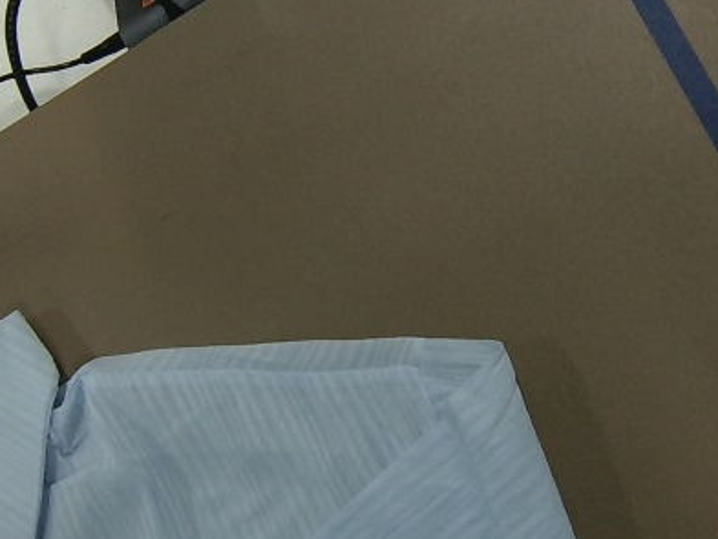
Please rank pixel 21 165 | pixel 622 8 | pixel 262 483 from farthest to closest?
pixel 21 165 → pixel 262 483 → pixel 622 8

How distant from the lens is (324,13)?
35.3cm

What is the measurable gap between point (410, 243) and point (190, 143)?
110mm

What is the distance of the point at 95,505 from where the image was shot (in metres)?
0.364

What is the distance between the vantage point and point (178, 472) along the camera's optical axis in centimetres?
35.3

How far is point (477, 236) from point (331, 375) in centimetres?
7.9

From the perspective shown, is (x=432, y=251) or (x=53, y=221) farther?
(x=53, y=221)

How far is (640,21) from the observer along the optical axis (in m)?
0.308

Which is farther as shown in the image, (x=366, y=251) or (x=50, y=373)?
(x=50, y=373)

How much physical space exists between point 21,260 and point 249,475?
149 mm

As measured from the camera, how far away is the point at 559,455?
30.2 cm

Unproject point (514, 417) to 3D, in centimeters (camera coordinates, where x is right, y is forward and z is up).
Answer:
(5.4, 29.2, -5.1)

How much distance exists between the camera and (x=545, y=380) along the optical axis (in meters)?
0.307

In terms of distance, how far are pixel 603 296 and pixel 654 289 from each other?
18mm

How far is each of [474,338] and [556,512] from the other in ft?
0.222

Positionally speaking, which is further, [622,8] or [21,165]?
[21,165]

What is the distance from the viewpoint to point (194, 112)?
0.369 metres

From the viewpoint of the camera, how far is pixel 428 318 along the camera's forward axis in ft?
1.064

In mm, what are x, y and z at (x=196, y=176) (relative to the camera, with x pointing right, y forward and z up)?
(-70, 365, 40)

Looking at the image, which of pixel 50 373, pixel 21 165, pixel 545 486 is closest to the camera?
pixel 545 486

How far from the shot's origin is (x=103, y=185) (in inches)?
15.00

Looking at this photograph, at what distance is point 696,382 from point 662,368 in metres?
0.012

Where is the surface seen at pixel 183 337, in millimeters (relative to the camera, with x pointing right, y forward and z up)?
(-73, 360, -28)
